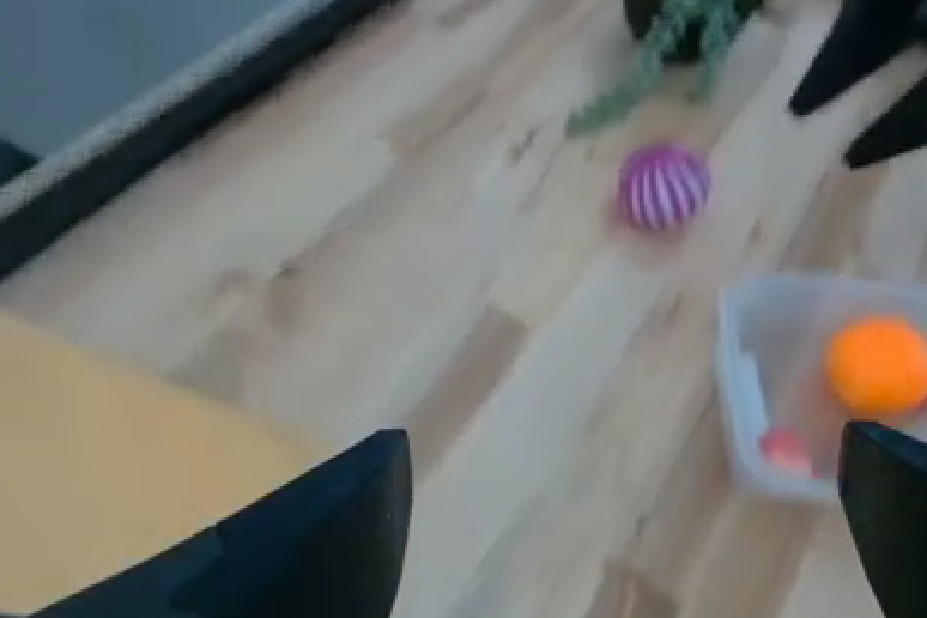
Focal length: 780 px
**Splitting the picture with one vertical line so the ball at pixel (664, 180) and the toy orange at pixel (882, 362) land on different sides, which side gets the ball at pixel (664, 180): left or right?**
Left.

**From the viewpoint of someone looking out from the camera, is the toy orange at pixel (882, 362) on their right or left?**
Right.

**With y measured downward from the top of the image, whose center has the higher y number, the toy orange at pixel (882, 362) or the ball at pixel (664, 180)?**
The toy orange.

**Does the ball at pixel (664, 180) come after or before the image centre in a right-to-left scan?**
Before.

